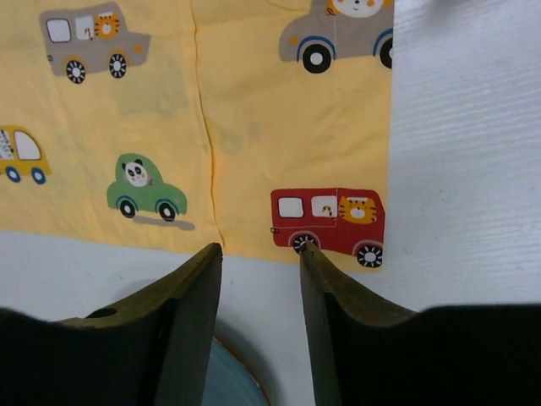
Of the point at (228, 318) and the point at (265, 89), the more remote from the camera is the point at (228, 318).
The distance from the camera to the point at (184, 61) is 24.1 cm.
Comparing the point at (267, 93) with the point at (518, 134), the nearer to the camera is the point at (518, 134).
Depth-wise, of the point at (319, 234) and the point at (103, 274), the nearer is the point at (319, 234).
